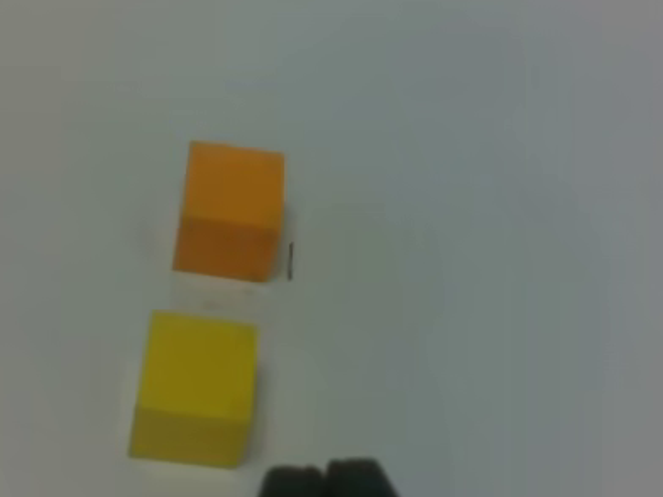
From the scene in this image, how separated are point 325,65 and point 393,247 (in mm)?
120

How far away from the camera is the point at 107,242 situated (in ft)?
1.40

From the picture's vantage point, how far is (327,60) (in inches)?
20.90

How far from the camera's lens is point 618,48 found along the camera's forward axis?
0.59m

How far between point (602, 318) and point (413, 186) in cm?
10.4

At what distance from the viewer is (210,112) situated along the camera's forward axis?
1.602ft

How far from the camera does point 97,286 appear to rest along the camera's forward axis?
0.41 meters

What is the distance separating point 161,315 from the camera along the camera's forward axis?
1.199 ft

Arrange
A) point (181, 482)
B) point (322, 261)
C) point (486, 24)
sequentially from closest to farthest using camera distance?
point (181, 482) → point (322, 261) → point (486, 24)

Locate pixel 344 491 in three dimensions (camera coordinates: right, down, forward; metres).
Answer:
(0.001, 0.025, 0.106)

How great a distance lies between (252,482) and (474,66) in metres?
0.28

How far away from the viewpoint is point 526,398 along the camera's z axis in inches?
16.62

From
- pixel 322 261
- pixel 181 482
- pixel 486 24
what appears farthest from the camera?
pixel 486 24

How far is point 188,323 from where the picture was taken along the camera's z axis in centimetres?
36.6

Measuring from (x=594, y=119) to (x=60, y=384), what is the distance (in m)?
0.31

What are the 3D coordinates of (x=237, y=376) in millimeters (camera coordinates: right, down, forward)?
(-33, 45, 359)

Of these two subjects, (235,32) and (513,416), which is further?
(235,32)

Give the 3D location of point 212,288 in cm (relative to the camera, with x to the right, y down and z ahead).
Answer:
(-5.0, 1.7, 42.4)

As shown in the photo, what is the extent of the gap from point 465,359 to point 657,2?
304 mm

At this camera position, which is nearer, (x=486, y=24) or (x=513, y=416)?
(x=513, y=416)

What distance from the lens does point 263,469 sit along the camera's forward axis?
0.38 m

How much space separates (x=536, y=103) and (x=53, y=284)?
27.2 cm
